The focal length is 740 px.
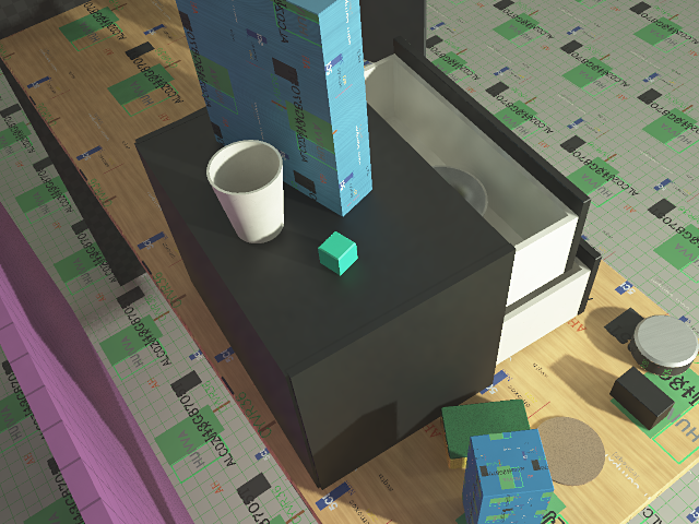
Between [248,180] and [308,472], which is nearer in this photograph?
[248,180]

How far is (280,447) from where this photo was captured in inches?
40.08

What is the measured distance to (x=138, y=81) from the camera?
1529 mm

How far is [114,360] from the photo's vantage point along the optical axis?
222.9cm

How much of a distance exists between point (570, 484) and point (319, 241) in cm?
46.0

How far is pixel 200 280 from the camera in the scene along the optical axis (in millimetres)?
1047

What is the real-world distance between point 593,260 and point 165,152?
58.1cm

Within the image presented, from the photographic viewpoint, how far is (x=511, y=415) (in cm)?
97.9

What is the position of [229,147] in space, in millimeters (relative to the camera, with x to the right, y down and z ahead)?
(-130, -124, 802)

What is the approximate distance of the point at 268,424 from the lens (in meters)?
1.040

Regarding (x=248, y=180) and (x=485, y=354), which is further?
(x=485, y=354)

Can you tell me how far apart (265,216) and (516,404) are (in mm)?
436

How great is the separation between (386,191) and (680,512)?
1431 mm

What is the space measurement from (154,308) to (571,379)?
1.590 metres

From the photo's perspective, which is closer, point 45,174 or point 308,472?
point 308,472

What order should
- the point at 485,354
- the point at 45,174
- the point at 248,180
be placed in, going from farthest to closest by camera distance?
the point at 45,174 > the point at 485,354 > the point at 248,180

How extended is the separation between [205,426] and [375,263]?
1.417 meters

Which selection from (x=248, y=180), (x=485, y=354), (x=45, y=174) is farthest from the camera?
(x=45, y=174)

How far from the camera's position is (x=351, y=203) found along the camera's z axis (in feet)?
2.795

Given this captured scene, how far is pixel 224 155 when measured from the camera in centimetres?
80.3

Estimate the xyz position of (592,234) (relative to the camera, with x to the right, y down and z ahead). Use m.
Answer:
(0.780, -0.090, 2.391)

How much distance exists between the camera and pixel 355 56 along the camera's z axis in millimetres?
713

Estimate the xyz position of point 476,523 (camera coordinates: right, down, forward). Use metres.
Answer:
(0.144, 0.297, 0.843)
